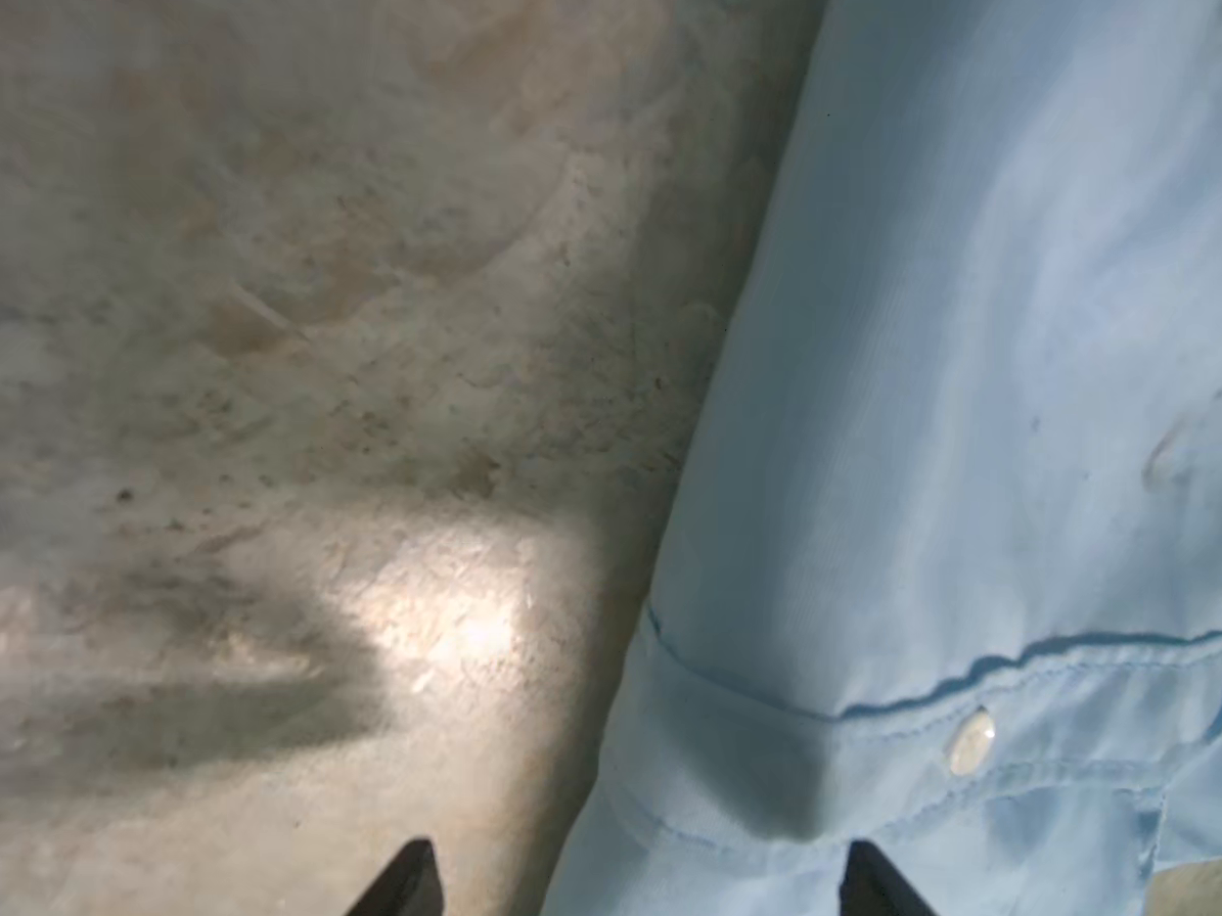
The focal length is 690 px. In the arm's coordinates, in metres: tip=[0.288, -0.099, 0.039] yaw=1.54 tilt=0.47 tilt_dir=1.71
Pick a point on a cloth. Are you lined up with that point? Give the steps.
Cloth: at (1133, 395)
Spot straight below the gripper: (544, 713)
Offset right in the image ≈ 0.079 m
Offset up in the image ≈ 0.055 m
Image right, in the arm's axes = (cos(yaw), sin(yaw)) = (cos(1.54), sin(1.54)) = (0.031, 1.000)
Image up, in the arm's axes = (-sin(yaw), cos(yaw)) = (-1.000, 0.031)
Move = offset right × image right + offset up × image up = 0.079 × (0.031, 1.000) + 0.055 × (-1.000, 0.031) = (-0.053, 0.081) m
Goal = tip + move = (0.288, -0.099) + (-0.053, 0.081) = (0.235, -0.018) m
Length of the move = √((-0.053)² + 0.081²) = 0.097 m
Lined up (within 0.02 m)? 0.097 ≥ 0.02, so no
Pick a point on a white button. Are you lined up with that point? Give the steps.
White button: at (969, 752)
Spot straight below the gripper: (544, 713)
Offset right in the image ≈ 0.060 m
Offset up in the image ≈ 0.001 m
Image right, in the arm's axes = (cos(yaw), sin(yaw)) = (cos(1.54), sin(1.54)) = (0.031, 1.000)
Image up, in the arm's axes = (-sin(yaw), cos(yaw)) = (-1.000, 0.031)
Move = offset right × image right + offset up × image up = 0.060 × (0.031, 1.000) + 0.001 × (-1.000, 0.031) = (0.001, 0.060) m
Goal = tip + move = (0.288, -0.099) + (0.001, 0.060) = (0.289, -0.039) m
Length of the move = √(0.001² + 0.060²) = 0.060 m
Lined up (within 0.02 m)? 0.060 ≥ 0.02, so no
